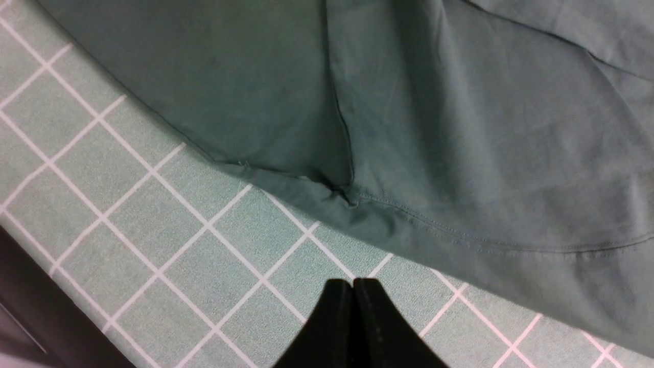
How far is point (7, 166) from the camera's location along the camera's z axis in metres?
0.288

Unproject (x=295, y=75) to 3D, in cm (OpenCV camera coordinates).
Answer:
(-2.8, -7.8, 30.7)

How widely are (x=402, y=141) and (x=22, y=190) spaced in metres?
0.240

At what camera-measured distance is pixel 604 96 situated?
0.322 m

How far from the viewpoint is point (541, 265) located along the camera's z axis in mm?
301

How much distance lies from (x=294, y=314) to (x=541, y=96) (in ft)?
0.726

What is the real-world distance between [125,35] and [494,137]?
0.252 m

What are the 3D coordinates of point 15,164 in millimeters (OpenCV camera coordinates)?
(-199, -17, 288)

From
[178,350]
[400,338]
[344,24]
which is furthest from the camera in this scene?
[344,24]

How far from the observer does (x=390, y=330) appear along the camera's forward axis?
88 millimetres

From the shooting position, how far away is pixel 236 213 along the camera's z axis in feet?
0.970

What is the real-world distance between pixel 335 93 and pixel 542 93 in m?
0.143

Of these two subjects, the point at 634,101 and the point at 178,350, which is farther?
the point at 634,101

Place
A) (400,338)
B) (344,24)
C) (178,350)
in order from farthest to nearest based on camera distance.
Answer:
(344,24) > (178,350) > (400,338)

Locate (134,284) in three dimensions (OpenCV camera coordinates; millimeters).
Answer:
(-124, 57, 286)

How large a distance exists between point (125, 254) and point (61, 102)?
0.347 ft

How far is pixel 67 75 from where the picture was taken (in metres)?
0.298

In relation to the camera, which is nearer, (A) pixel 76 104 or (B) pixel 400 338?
(B) pixel 400 338

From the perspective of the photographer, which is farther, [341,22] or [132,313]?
[341,22]

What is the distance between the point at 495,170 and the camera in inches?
12.08

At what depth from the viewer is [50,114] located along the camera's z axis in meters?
0.294

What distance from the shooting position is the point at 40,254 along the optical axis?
0.283 meters

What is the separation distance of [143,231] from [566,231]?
0.272 metres
